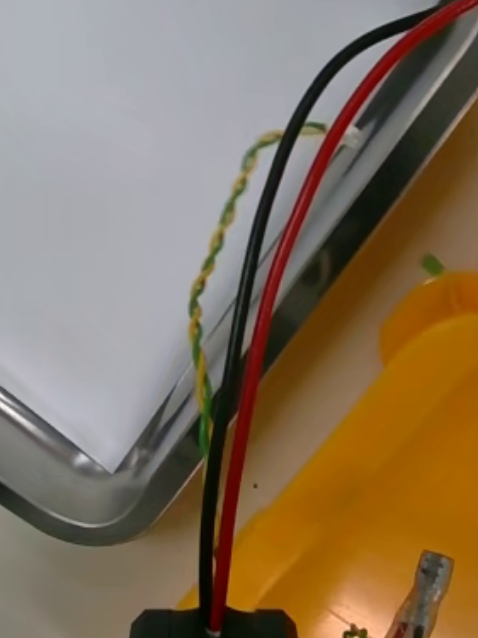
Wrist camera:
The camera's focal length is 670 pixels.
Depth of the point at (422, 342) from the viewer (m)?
0.166 metres or so.
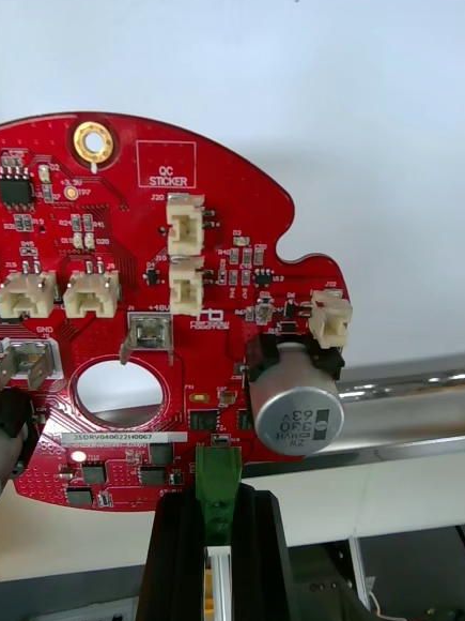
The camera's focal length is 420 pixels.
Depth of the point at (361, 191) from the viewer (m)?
0.153 metres or so.
